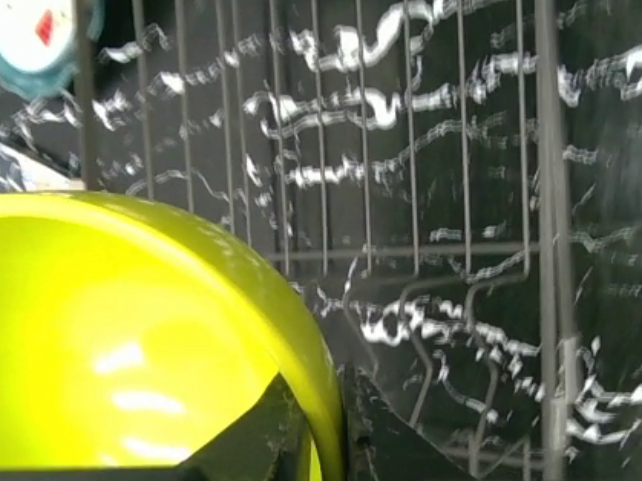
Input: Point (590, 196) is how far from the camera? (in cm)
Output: 29 centimetres.
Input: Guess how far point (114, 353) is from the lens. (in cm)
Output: 16 centimetres.
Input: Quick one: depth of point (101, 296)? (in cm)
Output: 16 centimetres.
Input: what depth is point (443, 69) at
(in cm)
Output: 34 centimetres.
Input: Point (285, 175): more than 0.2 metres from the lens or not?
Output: Yep.
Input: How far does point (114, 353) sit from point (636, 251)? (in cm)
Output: 24 centimetres.
